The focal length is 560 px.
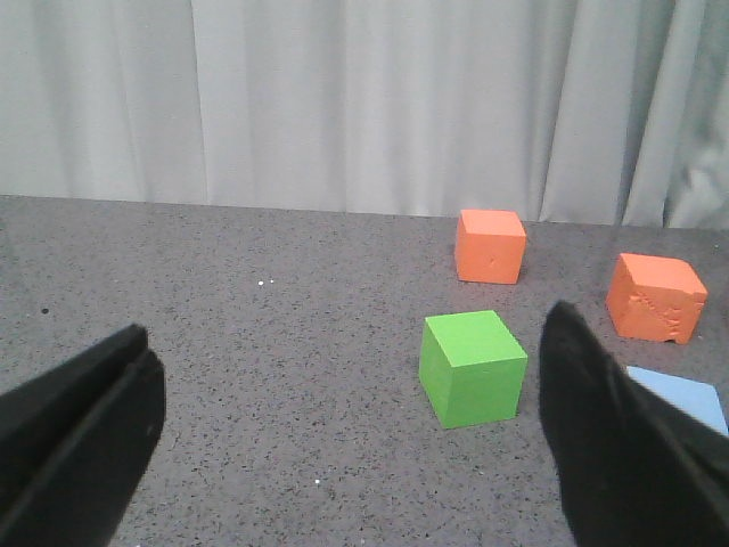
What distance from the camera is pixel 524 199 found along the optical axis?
740 millimetres

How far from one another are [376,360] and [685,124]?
0.504 meters

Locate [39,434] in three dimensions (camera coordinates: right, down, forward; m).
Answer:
(-0.039, 0.022, 0.067)

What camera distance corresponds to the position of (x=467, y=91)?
67.1cm

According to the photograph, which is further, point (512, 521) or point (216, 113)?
point (216, 113)

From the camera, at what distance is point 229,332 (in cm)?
52.0

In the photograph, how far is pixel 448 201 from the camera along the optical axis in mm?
743

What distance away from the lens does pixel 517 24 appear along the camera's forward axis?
0.634 meters

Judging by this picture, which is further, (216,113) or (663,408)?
(216,113)

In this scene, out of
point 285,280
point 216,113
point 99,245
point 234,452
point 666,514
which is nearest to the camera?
point 666,514

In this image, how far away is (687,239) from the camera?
0.720m

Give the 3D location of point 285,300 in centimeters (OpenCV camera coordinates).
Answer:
(-8.2, 5.3, 56.7)

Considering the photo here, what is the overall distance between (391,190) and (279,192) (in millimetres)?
149

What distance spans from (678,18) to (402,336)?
46.1 cm

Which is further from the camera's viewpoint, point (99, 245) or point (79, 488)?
point (99, 245)

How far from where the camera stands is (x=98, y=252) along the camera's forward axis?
0.634m

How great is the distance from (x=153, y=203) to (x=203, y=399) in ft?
1.270

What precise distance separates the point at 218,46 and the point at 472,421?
0.501 m

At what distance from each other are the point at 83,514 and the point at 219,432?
364mm

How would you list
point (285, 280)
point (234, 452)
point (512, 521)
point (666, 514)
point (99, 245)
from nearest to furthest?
point (666, 514) → point (512, 521) → point (234, 452) → point (285, 280) → point (99, 245)

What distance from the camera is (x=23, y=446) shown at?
6.4cm

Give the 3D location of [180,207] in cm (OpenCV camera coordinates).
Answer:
(-24.6, -5.3, 74.3)

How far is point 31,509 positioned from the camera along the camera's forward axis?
6.4 cm
